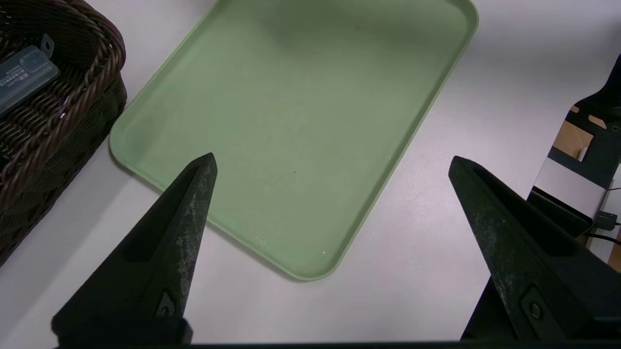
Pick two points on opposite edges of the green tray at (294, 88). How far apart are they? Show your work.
Actual size ≈ 27.2 cm
Edges: (194, 29), (403, 152)
Apparent size = √((403 − 194)² + (152 − 29)²) = 243 px
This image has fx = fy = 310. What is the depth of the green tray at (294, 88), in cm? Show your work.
Depth = focal length × actual size ÷ apparent size = 310 × 27.2 ÷ 243 = 34.7 cm
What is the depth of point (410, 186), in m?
0.333
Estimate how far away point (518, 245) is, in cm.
8.2
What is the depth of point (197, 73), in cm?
34.7
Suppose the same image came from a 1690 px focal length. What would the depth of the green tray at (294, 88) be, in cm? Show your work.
Depth = focal length × actual size ÷ apparent size = 1690 × 27.2 ÷ 243 = 189.2 cm
